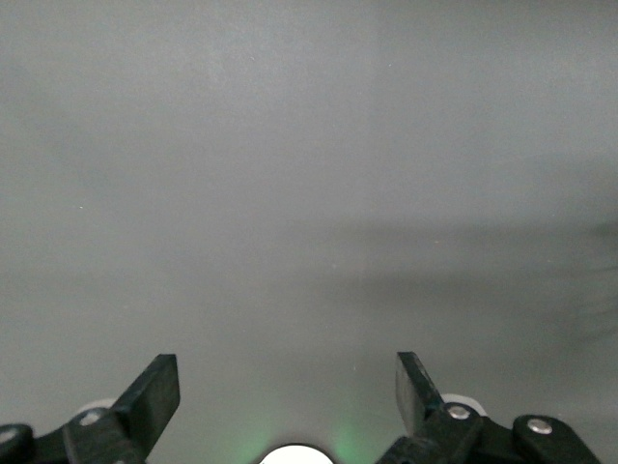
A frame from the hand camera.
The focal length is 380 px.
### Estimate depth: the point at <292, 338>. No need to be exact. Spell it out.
six hundred nine millimetres

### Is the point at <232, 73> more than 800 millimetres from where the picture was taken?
no

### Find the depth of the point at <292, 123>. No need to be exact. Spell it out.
five hundred twelve millimetres

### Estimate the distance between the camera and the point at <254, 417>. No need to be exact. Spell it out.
six hundred fifty-six millimetres

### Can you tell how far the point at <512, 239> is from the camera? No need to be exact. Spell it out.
five hundred fifty-two millimetres

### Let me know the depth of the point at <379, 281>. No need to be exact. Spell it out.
five hundred seventy-six millimetres

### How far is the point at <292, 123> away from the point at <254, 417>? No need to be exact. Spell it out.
five hundred millimetres

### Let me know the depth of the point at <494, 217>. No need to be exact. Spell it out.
five hundred forty-three millimetres

